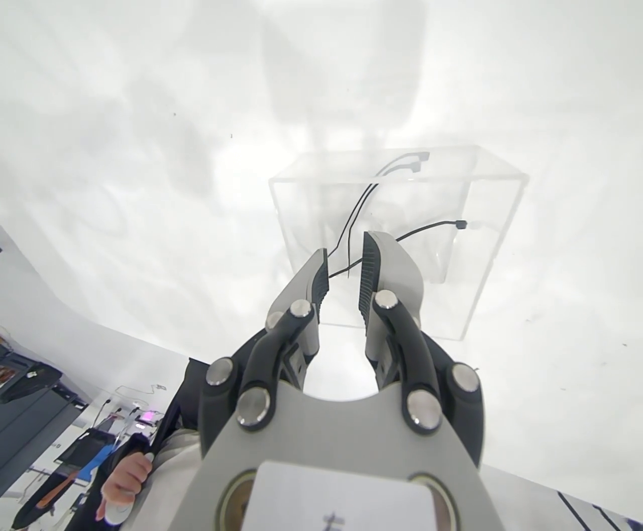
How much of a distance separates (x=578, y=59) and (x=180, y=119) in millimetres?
183

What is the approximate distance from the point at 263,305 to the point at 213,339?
0.111 m

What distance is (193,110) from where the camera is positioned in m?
0.120

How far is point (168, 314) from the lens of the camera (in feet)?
0.823

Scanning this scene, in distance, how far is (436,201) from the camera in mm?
123

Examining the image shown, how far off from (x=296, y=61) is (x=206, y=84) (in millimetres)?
48

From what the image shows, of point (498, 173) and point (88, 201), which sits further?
point (88, 201)

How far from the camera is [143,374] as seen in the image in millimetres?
2465

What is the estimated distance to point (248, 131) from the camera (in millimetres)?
120

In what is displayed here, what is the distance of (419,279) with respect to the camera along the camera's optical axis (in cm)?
9.4

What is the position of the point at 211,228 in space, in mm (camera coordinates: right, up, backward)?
(-96, 15, -165)

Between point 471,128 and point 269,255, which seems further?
point 269,255

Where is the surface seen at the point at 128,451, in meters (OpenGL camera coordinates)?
(-0.622, -0.593, -0.652)

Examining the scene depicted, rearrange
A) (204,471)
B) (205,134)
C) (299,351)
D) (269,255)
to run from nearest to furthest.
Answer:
(204,471) < (299,351) < (205,134) < (269,255)

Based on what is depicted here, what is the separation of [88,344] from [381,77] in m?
3.513

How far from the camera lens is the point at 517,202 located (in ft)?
0.380

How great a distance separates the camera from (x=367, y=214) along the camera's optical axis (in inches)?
5.33

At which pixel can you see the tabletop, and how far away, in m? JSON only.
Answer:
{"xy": [151, 151], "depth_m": 0.138}
